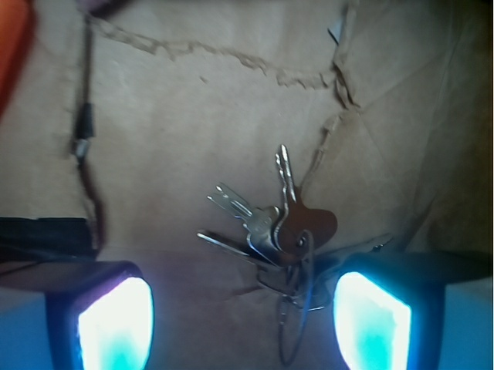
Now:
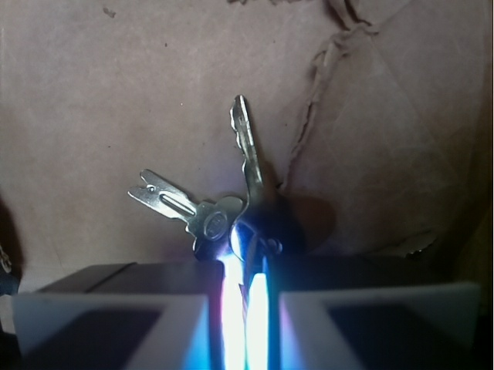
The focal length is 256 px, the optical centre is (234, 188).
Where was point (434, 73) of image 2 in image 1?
[395, 136]
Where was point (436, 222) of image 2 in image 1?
[393, 229]
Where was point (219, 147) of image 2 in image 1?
[261, 171]
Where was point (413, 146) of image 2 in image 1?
[379, 179]
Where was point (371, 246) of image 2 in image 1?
[351, 243]
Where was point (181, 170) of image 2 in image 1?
[234, 183]
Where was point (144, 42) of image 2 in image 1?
[223, 100]
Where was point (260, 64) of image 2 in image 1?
[292, 122]
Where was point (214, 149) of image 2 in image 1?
[258, 171]
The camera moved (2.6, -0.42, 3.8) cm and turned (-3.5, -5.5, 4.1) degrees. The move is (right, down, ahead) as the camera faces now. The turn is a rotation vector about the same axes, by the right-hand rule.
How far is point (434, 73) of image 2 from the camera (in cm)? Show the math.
Match in image 1: (395, 136)
Lens distortion: too large to triangulate
Estimated depth ≈ 6.6 cm
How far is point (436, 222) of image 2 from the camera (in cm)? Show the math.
Match in image 1: (393, 229)
Lens distortion: too large to triangulate
Estimated depth ≈ 7.8 cm
